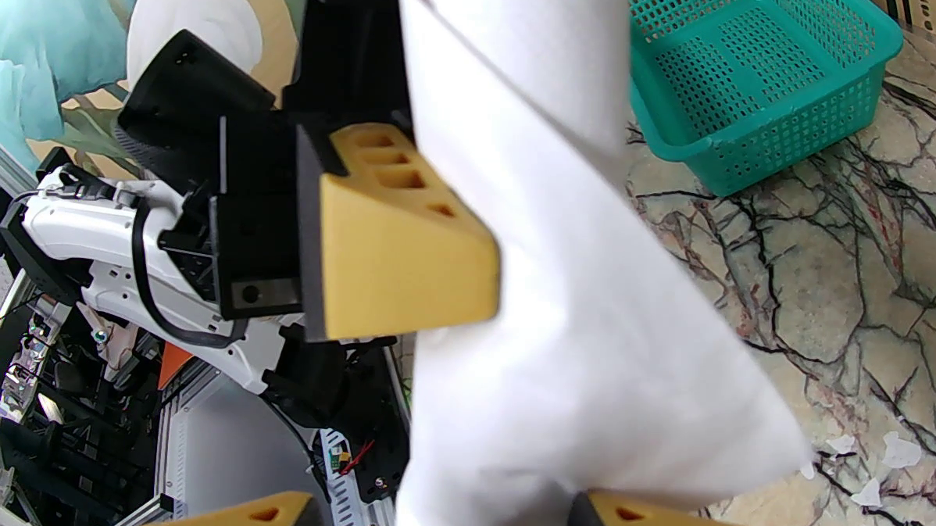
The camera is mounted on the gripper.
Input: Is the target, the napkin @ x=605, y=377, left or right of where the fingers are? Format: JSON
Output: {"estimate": "right"}
